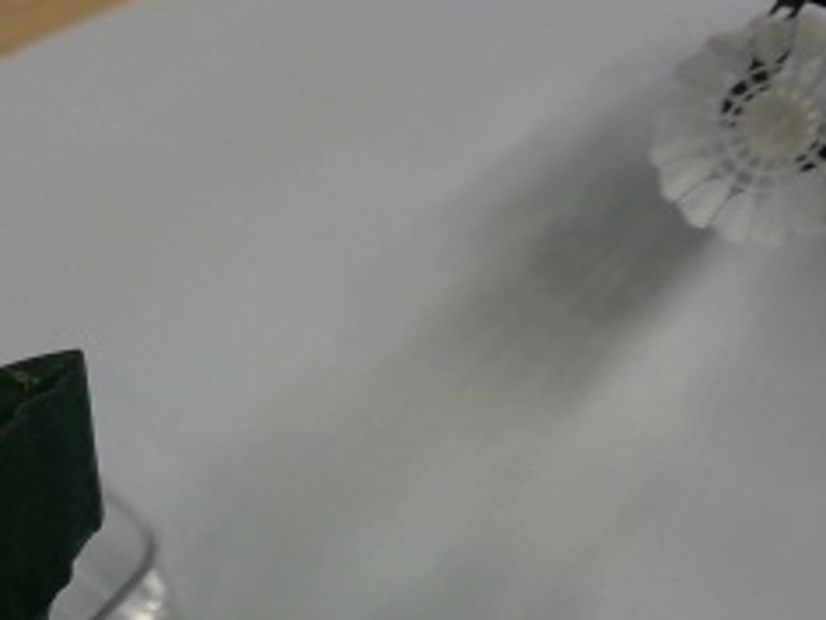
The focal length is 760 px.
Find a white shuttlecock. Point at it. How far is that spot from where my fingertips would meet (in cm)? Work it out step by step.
Where the fingertips would meet: at (464, 404), depth ≈ 11.4 cm
White shuttlecock: at (778, 134), depth ≈ 22.3 cm
Ahead = object depth - fingertip depth = 22.3 - 11.4 = 10.9 cm
Right of the fingertips ≈ 10.2 cm
Down from the fingertips ≈ -7.2 cm
Distance = √(ahead² + right² + down²) = √(10.9² + 10.2² + (-7.2)²) = 16.6 cm
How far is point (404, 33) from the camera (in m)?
0.447
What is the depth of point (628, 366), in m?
0.314
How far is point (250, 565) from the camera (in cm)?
25.0
